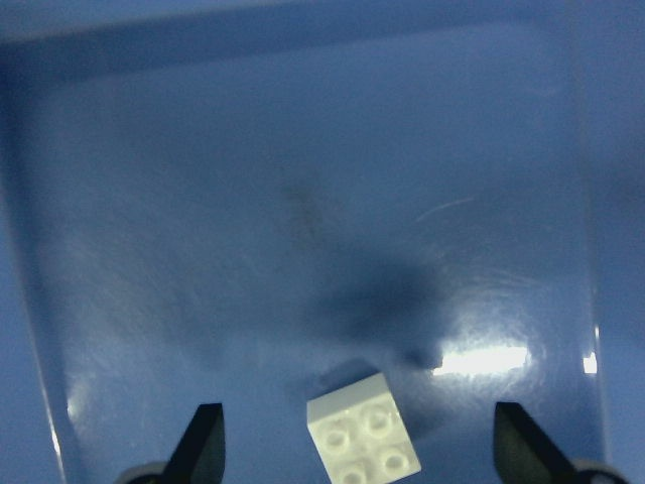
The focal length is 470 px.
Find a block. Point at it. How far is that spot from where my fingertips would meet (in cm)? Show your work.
Where the fingertips would meet: at (361, 411), depth ≈ 16.0 cm
Block: at (355, 424), depth ≈ 16.6 cm
Forward = object depth − fingertip depth = 16.6 − 16.0 = 0.6 cm
Right of the fingertips ≈ -0.2 cm
Down from the fingertips ≈ 0.6 cm
Straight-line distance = √(forward² + right² + down²) = √(0.6² + (-0.2)² + 0.6²) = 0.9 cm
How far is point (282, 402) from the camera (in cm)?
18.3
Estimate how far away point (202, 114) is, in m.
0.171
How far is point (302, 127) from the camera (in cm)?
17.2
